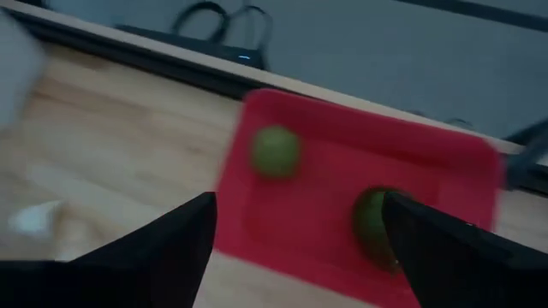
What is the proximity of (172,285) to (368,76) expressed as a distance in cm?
115.4

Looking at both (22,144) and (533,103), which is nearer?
(22,144)

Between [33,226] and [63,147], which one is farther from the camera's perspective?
[63,147]

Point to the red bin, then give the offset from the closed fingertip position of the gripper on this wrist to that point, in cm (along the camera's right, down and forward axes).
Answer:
[359, 185], offset (6.4, 0.8, 14.4)

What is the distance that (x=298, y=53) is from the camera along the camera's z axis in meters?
1.170

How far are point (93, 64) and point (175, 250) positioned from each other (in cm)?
33.9

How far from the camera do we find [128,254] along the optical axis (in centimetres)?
6.0

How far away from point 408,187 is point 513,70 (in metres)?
1.161

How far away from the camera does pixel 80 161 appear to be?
0.950ft

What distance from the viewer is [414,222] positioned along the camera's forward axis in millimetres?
85

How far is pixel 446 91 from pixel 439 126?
956mm

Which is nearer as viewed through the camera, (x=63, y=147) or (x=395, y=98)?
(x=63, y=147)

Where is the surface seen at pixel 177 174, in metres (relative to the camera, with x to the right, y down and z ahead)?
(-0.098, 0.019, 0.275)

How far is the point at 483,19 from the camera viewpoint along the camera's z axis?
110.9cm

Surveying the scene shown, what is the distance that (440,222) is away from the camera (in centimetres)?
7.7

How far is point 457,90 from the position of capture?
104.5cm

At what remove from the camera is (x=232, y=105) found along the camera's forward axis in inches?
11.38

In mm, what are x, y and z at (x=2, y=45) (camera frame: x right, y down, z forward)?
(-283, -114, 285)
